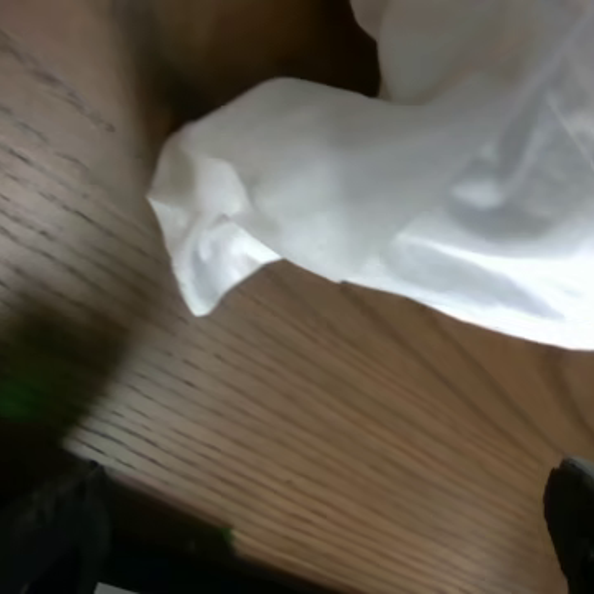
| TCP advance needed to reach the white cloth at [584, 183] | 7.6 cm |
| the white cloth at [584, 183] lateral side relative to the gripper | Right |
